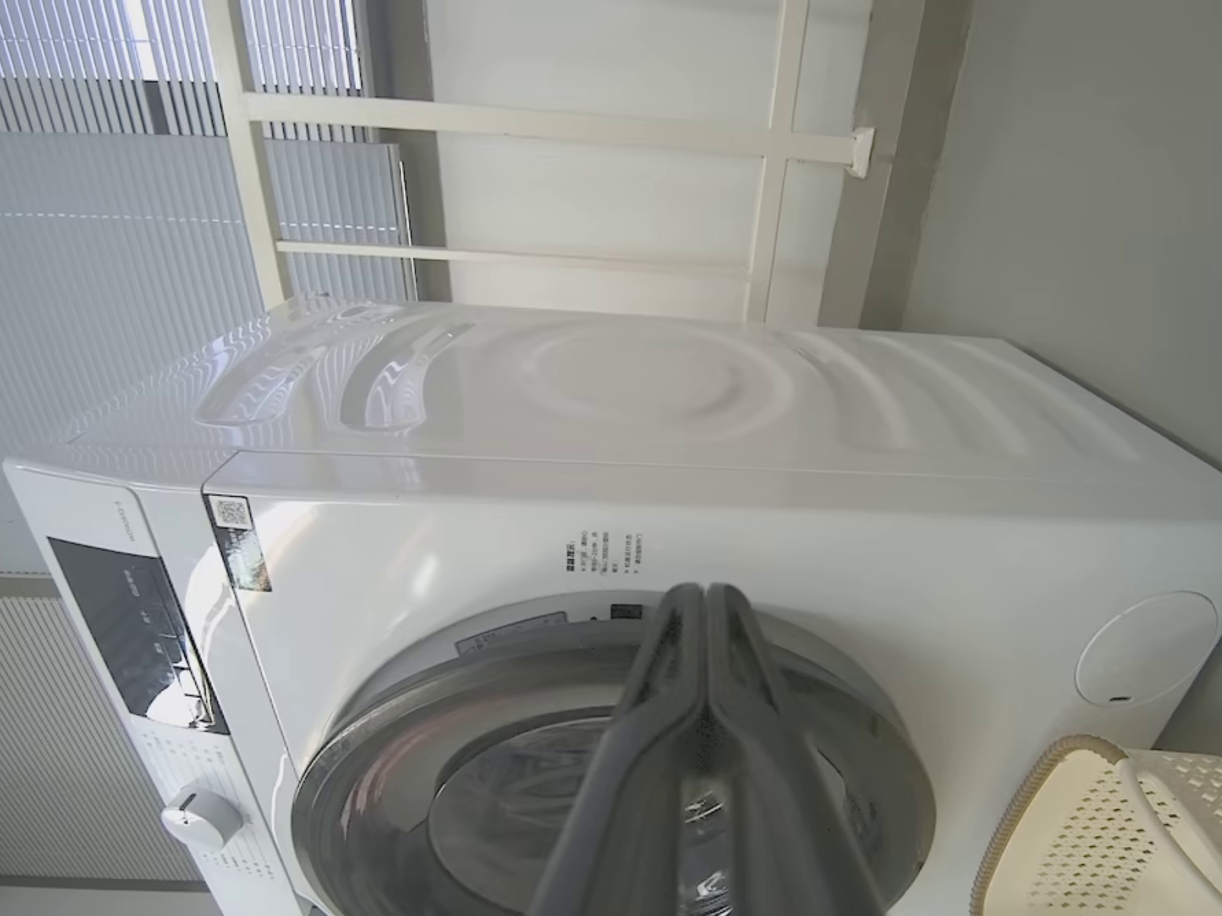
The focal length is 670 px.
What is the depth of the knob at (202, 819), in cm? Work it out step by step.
Real span ≈ 4.8 cm
Opposite edges: (177, 794), (225, 843)
Apparent span = √((225 - 177)² + (843 - 794)²) = 69 px
Depth = focal length × real span / apparent span = 670 × 4.8 / 69 = 46.6 cm
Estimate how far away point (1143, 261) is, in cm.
59.0
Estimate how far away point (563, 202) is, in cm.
108.6
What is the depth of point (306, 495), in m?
0.36
